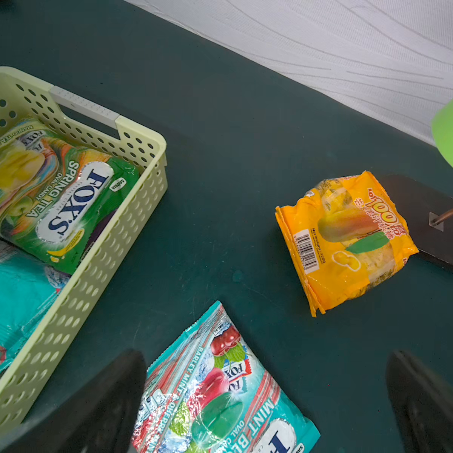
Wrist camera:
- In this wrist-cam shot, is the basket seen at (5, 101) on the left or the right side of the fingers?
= left
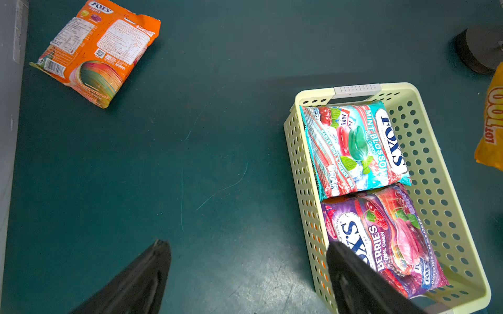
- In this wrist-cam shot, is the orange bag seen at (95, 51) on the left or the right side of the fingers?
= left
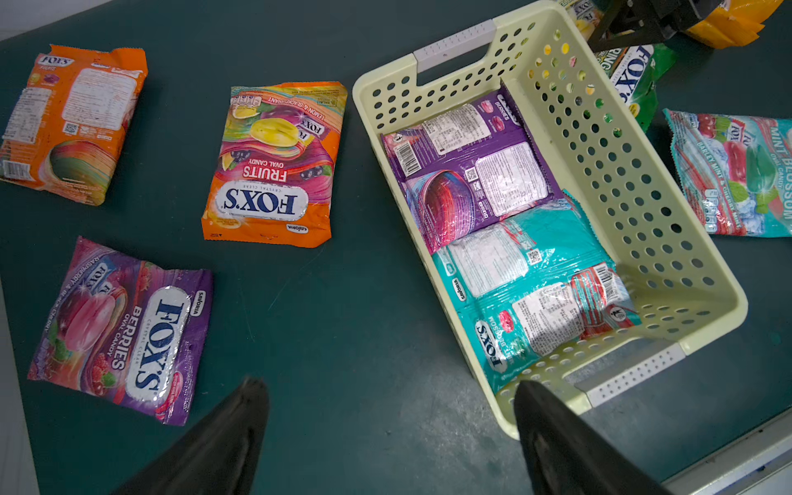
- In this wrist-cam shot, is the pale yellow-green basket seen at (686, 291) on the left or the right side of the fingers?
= right
